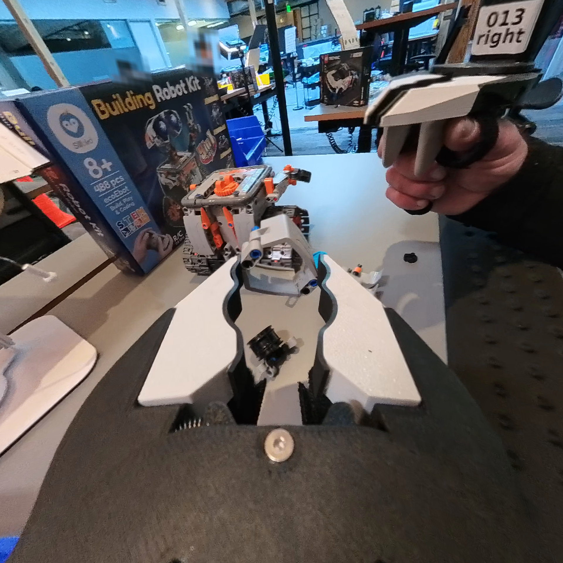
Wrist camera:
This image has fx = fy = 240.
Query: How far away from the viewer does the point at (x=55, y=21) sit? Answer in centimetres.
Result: 447.5 cm.
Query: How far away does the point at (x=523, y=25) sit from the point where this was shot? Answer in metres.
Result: 0.177 m.
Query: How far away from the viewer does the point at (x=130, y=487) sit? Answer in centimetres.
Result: 4.3 cm.
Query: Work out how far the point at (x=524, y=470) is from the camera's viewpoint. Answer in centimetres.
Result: 13.8 cm.
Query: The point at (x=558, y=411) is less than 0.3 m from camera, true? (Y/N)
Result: Y.
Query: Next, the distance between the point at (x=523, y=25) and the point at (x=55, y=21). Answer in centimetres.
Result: 779.1 cm.
